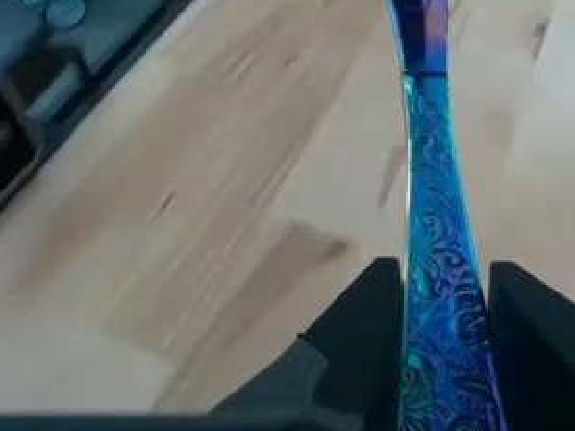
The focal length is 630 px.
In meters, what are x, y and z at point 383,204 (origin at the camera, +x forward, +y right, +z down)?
(0.272, 0.043, -0.005)

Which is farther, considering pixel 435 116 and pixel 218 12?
pixel 218 12

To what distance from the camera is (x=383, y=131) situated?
0.295 m

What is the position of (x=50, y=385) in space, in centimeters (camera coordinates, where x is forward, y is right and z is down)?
(23.4, -7.9, 5.8)

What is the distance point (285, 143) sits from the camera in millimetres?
291

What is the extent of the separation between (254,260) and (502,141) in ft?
0.433

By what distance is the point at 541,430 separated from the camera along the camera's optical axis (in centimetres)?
7.4

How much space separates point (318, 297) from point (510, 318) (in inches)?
6.63

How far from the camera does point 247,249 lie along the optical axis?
0.262 meters

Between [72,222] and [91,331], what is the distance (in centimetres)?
5.0

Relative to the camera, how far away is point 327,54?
1.060 ft

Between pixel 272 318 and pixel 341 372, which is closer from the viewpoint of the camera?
pixel 341 372

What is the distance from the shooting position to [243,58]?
0.321 meters

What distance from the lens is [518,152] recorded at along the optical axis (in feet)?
0.941

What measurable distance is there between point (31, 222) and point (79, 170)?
1.15 inches

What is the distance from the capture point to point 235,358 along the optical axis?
23.7 centimetres
